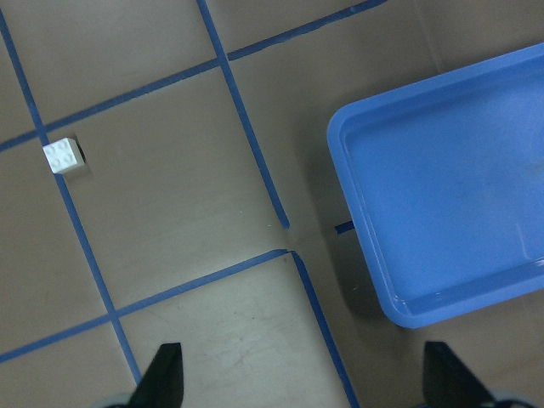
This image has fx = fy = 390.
Current distance from fingertips to the block?
42.4 cm, roughly.
